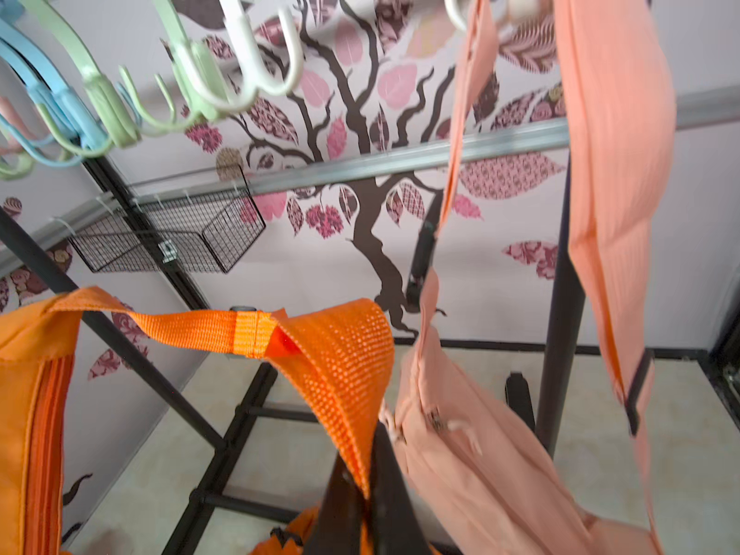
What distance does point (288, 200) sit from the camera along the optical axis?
653mm

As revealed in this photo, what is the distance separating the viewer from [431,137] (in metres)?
0.506

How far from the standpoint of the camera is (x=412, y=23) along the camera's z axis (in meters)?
0.415

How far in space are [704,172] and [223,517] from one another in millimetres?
928

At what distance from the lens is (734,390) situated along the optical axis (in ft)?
1.777

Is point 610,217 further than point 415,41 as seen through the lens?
No

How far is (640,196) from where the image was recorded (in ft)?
0.440

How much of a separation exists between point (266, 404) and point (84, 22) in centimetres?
75.3

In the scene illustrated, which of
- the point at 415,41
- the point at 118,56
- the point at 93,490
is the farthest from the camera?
the point at 93,490

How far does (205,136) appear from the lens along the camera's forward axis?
59.7cm

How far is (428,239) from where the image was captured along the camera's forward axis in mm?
185

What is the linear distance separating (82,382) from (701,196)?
1187 mm

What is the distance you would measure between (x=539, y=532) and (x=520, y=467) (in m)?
0.041

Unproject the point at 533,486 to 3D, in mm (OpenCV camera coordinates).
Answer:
(142, 169, 279)

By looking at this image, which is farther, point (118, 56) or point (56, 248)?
point (56, 248)

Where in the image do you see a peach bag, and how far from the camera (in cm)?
(486, 456), 26.8 cm

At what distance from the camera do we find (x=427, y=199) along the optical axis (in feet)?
1.897

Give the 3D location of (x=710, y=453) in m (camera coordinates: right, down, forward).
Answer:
(0.506, 0.243, 0.478)
